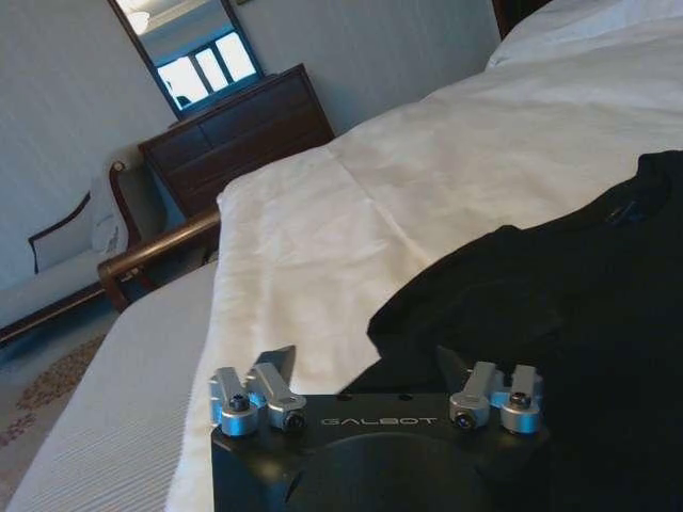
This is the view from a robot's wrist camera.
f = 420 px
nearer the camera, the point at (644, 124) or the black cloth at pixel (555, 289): The black cloth at pixel (555, 289).
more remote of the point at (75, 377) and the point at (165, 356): The point at (75, 377).
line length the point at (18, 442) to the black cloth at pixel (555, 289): 231.9 cm.
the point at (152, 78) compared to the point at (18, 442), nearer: The point at (18, 442).
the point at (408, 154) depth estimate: 81.6 cm.
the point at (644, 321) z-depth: 26.8 cm.
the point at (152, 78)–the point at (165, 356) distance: 259.9 cm.
